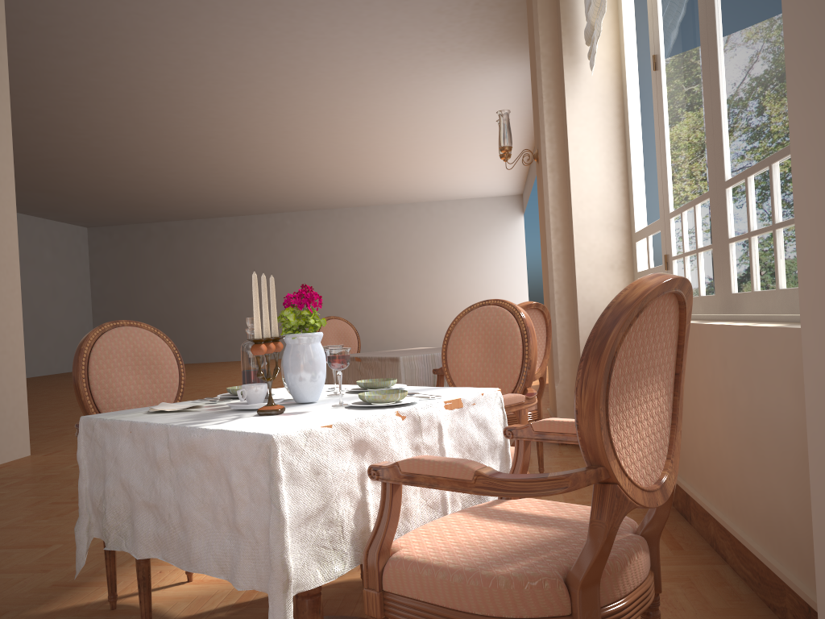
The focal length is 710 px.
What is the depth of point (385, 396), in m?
1.669
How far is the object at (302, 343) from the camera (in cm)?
180.9
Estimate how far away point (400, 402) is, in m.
1.679
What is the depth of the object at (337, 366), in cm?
193.4
